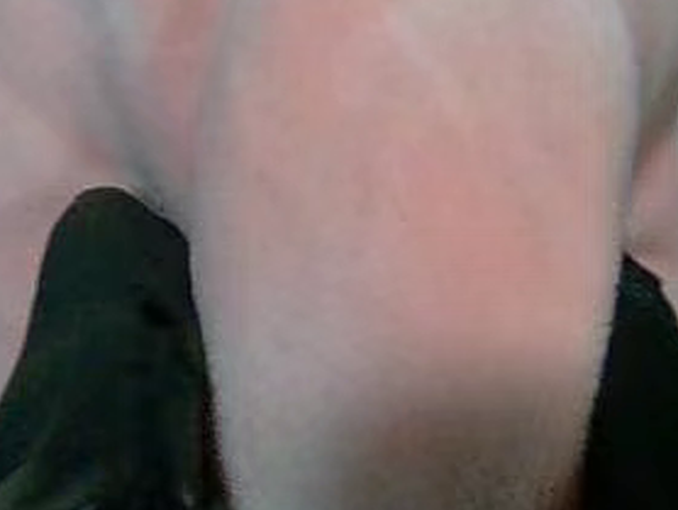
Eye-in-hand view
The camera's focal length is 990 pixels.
[request] How far into the scene is the spot at <337, 32>, counting from the camera?
(A) 29 mm (B) 62 mm (C) 14 mm
[reply] B
[request] how far between the spot at <508, 208> and the spot at <428, 18>
(A) 13 mm (B) 24 mm
[reply] A
[request] Estimate the camera's range to the spot at <306, 52>.
(A) 123 mm (B) 62 mm
[reply] B
[request] Quick one: depth of the spot at <428, 18>?
(A) 90 mm (B) 62 mm
[reply] B
[request] Can you tell how far the spot at <47, 130> is from the camera?
(A) 96 mm (B) 64 mm
[reply] A
